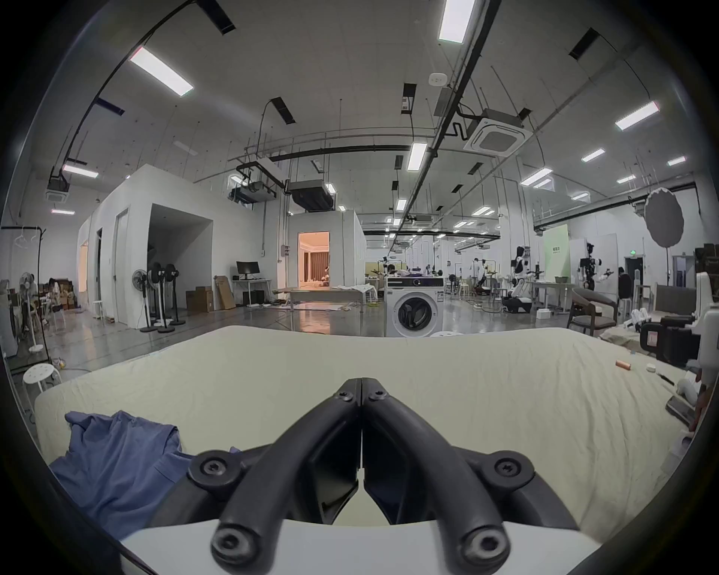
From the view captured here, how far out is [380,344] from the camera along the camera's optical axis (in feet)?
2.940

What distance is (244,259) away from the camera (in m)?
5.869

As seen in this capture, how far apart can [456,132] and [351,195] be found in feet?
20.964

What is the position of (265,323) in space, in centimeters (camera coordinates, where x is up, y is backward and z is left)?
(-67.2, -367.3, 175.9)

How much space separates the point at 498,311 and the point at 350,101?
6480mm

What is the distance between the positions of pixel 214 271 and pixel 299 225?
3.411 meters

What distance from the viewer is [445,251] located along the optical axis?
7.798 meters

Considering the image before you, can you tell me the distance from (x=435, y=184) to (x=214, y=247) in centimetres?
888.7

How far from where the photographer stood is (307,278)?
24.868ft

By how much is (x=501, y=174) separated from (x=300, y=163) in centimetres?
749.7

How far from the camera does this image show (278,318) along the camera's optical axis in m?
4.225

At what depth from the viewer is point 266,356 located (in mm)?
707

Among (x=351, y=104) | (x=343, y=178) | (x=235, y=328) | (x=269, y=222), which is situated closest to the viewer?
(x=235, y=328)

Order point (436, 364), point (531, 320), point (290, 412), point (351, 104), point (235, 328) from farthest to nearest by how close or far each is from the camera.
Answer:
point (351, 104)
point (531, 320)
point (235, 328)
point (436, 364)
point (290, 412)

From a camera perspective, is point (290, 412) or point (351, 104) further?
point (351, 104)

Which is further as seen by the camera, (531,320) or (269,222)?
(269,222)

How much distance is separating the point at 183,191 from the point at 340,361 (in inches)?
208.48

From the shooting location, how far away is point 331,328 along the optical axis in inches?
136.97

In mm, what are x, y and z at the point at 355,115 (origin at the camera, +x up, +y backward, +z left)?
(4742, -4590, 115)

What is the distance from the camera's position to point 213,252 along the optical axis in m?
4.561

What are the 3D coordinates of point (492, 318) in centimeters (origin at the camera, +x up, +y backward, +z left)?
(-62.1, -381.7, -272.8)

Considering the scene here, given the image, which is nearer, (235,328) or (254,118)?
(235,328)

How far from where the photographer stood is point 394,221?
8609 millimetres
